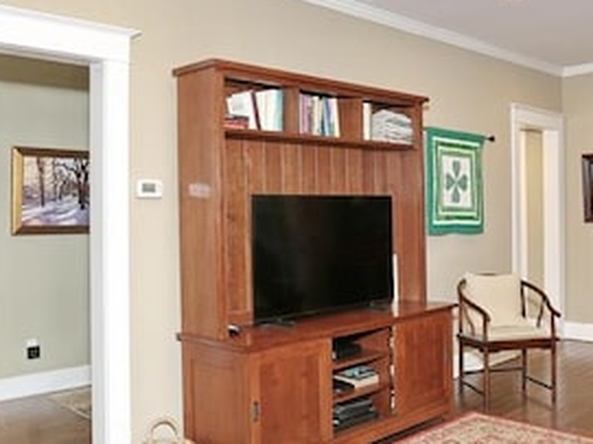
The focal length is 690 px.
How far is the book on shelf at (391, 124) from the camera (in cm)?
433.6
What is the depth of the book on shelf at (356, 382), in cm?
375.4
